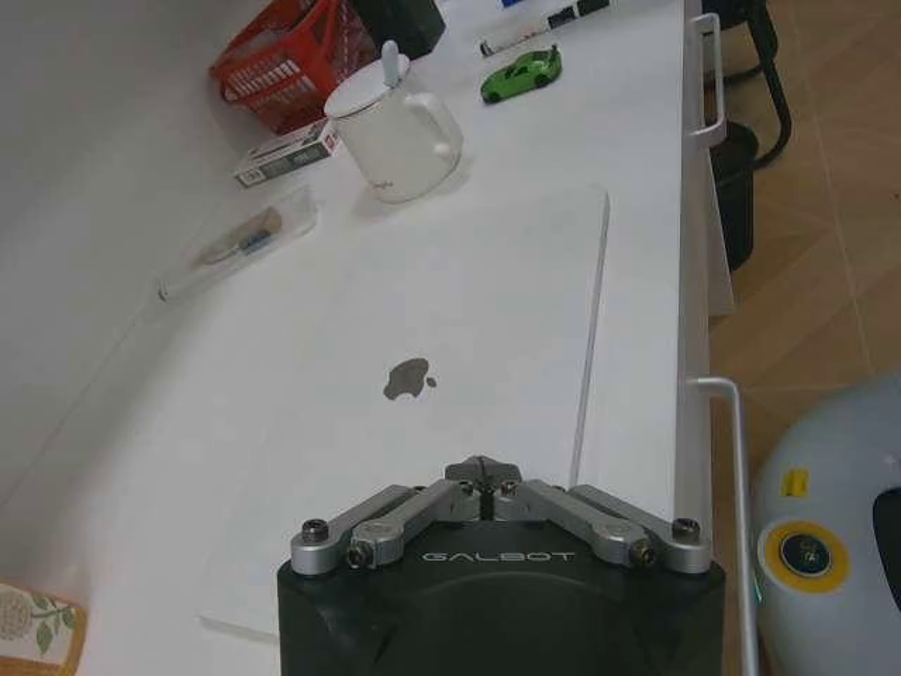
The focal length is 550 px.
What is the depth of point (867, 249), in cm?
113.0
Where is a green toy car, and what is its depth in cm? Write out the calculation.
Location: (537, 69)
Opposite edges: (480, 88), (561, 61)
Apparent size = √((561 - 480)² + (88 - 61)²) = 85 px
Actual size ≈ 8.0 cm
Distance = focal length · actual size / apparent size = 550 · 8.0 / 85 = 51.8 cm
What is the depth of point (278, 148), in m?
0.698
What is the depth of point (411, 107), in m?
0.446
